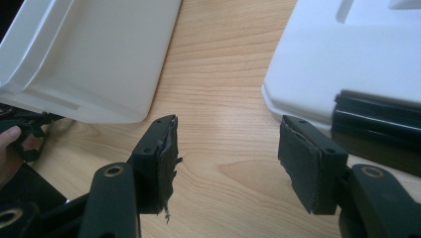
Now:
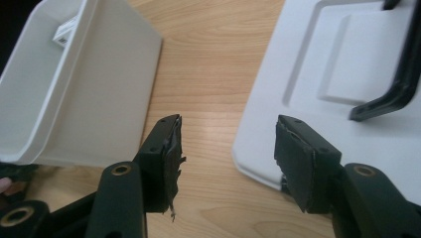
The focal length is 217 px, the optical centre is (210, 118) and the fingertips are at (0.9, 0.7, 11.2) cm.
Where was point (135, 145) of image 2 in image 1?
[151, 93]
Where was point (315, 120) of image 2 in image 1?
[382, 34]
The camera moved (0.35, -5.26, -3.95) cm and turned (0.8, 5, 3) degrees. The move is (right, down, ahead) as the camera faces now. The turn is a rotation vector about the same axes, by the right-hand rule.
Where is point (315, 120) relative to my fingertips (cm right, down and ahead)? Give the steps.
Match in image 1: (382, 34)
Lens distortion: small
With the camera's turn undone = (382, 34) rotated by (-0.8, -5, -3) degrees = (348, 35)
Shift in y = 35 - 120 = -85 px
Pixels from centre = 35 - 118 = -83 px
Depth = (focal length * move down - pixels from centre * move ahead) / shift = (217 * (-5.26) - (-83) * (-3.95)) / (-85) = (-1141.42 - 327.85) / (-85) = -1469.27 / (-85) = 17.3 cm
Right of the camera = (x - centre x) * depth / focal length = (315 - 210) * 17.3 / 217 = 8.4 cm
Down from the camera = (y - centre y) * depth / focal length = (120 - 118) * 17.3 / 217 = 0.2 cm
Offset = (right, down, depth) - fingertips = (8.4, 0.2, 17.3) - (0.9, 0.7, 11.2) = (7.5, -0.5, 6.1) cm
Would the fingertips close on that exact spot? no
